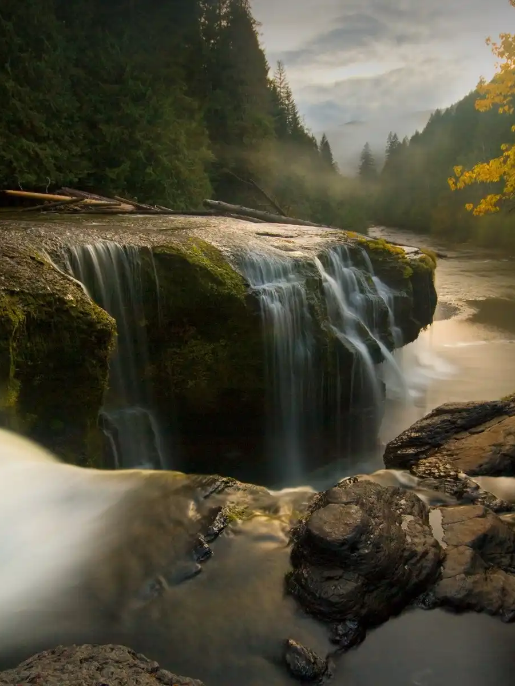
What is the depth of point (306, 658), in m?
2.60
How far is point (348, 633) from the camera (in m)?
2.81
